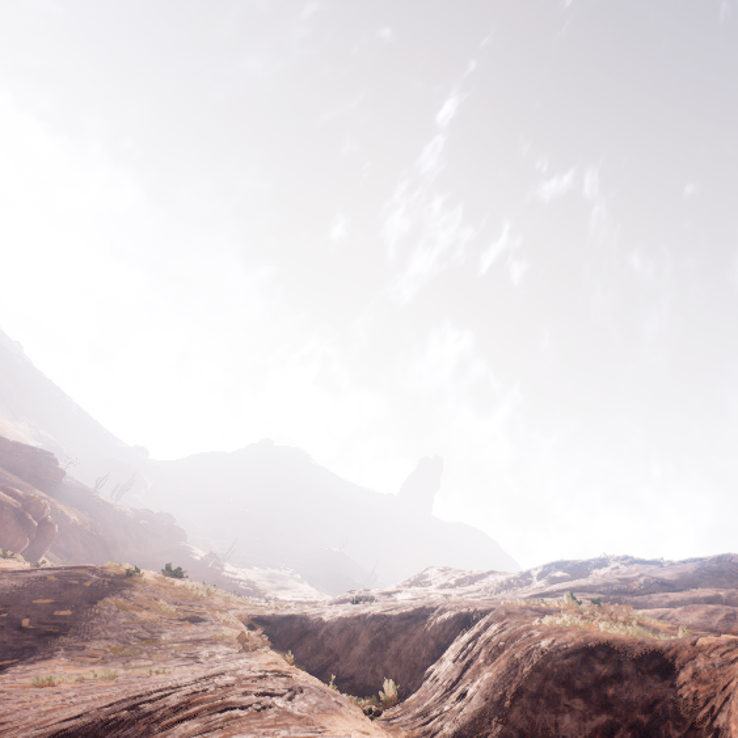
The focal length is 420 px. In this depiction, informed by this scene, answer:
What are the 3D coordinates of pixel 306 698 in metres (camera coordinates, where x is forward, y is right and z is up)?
(4.69, -0.68, -3.66)

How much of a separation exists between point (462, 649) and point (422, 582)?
4944cm

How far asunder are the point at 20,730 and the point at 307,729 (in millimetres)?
3996

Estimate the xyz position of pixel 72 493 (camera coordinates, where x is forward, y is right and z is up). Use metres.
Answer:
(67.95, -46.64, -19.77)

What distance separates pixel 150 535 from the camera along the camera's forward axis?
6813 centimetres

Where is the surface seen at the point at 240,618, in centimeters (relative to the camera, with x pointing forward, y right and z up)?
(1604, -481, -944)

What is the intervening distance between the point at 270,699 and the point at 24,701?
17.6 ft

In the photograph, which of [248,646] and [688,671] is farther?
[248,646]

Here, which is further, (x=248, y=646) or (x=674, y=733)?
(x=248, y=646)

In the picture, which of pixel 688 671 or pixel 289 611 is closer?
pixel 688 671

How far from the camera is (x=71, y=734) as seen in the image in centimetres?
470

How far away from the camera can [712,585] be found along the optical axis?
21320 mm

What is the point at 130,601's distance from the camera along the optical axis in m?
15.3

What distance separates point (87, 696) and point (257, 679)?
142 inches

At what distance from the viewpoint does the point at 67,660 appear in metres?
11.1

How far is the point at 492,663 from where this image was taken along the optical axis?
8139mm

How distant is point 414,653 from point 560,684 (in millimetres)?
6679

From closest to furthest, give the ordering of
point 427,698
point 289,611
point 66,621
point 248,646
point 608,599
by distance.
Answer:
point 427,698 → point 248,646 → point 66,621 → point 289,611 → point 608,599

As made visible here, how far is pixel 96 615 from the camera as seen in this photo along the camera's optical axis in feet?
45.0

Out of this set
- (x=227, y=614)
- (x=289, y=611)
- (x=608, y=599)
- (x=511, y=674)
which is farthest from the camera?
(x=608, y=599)

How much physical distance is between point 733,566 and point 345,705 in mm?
28373

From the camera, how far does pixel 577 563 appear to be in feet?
114

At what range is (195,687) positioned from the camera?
17.5 feet
